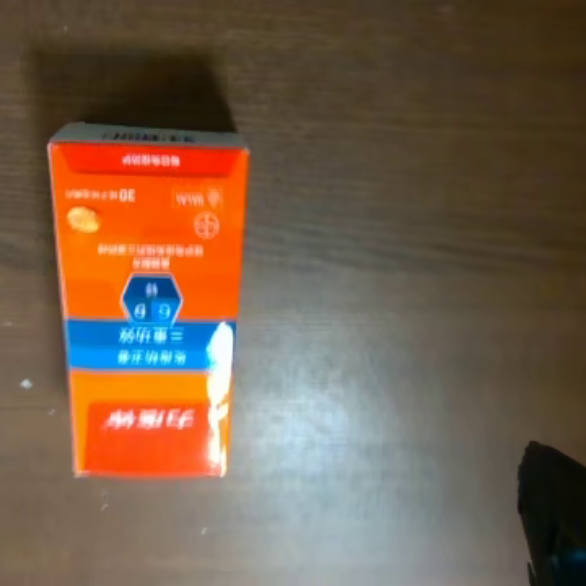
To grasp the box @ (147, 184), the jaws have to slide left.
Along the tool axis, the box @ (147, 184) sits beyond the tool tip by 10.9 cm.
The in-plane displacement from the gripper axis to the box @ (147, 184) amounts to 2.7 cm to the left and 2.9 cm up.
